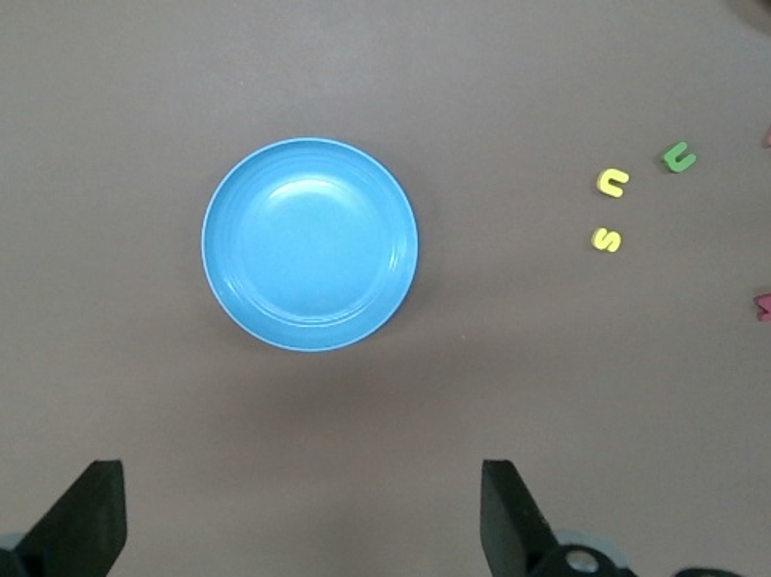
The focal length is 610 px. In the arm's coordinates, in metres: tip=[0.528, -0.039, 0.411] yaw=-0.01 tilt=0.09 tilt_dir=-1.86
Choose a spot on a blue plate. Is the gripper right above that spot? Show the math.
Blue plate: pixel (308, 229)
Where the gripper would land: (342, 235)
Gap right in the image ~ -0.032 m
Gap up in the image ~ 0.007 m
Image right, in the arm's axes = (cos(yaw), sin(yaw)) = (cos(-0.01), sin(-0.01)) = (1.000, -0.010)
Image up, in the arm's axes = (-sin(yaw), cos(yaw)) = (0.010, 1.000)
Move = gap right * image right + gap up * image up = -0.032 * (1.000, -0.010) + 0.007 * (0.010, 1.000) = (-0.032, 0.007) m
New position = tip + move = (0.528, -0.039) + (-0.032, 0.007) = (0.496, -0.032) m
Distance to move = sqrt((-0.032)**2 + 0.007**2) = 0.033 m
Lined up (within 0.02 m)? 0.033 >= 0.02, so no
